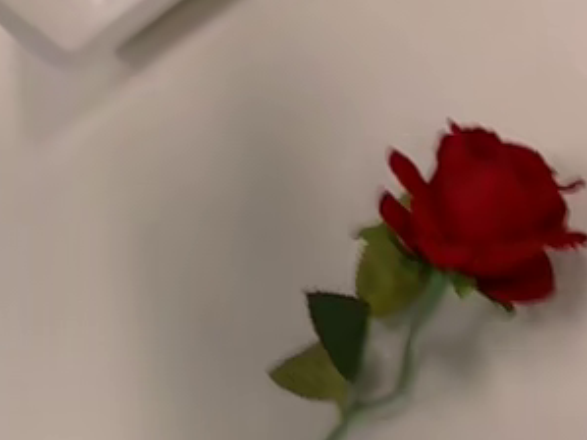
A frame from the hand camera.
**Sweeping your gaze from the left side of the picture, which of the red rose at column 485, row 209 or the dark leaf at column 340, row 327 would you notice earlier?
A. the dark leaf B. the red rose**
A

**Which side of the red rose at column 485, row 209 do I nudge, left or right, so it ends up farther from the middle of the image?
A. right B. left**
B

